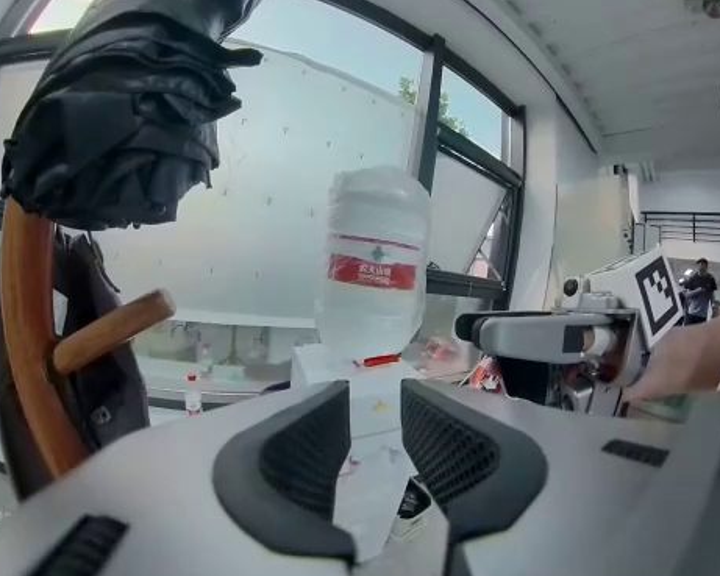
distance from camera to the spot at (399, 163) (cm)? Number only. 108.0
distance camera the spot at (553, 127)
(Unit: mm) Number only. 1116
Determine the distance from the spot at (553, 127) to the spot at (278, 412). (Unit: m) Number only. 2.081
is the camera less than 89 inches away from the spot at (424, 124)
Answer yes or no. yes
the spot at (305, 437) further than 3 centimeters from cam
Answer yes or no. yes
